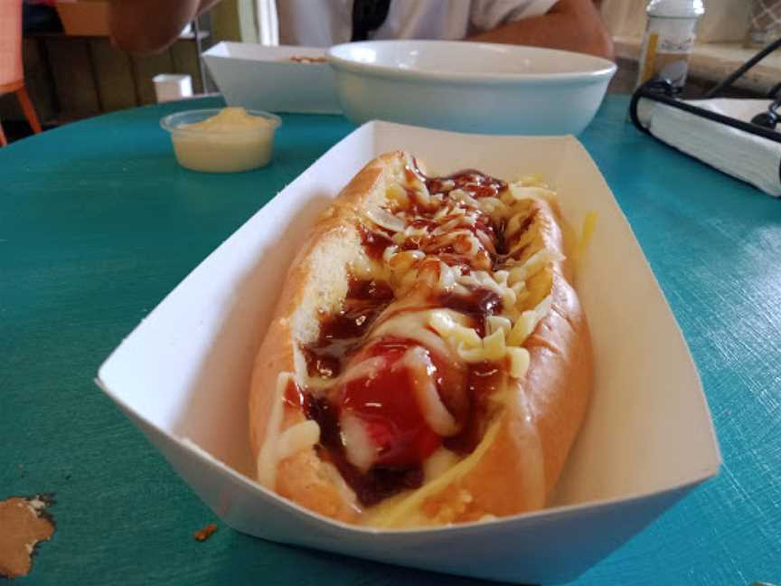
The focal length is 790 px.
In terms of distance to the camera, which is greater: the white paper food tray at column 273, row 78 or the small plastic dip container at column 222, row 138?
The white paper food tray
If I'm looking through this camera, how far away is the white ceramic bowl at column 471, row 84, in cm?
~43.5 cm
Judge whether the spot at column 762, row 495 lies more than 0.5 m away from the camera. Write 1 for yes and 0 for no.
0
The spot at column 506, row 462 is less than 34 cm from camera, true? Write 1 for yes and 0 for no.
1
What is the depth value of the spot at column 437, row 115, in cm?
~45.4 cm
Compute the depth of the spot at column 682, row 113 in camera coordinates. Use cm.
~52.7 cm
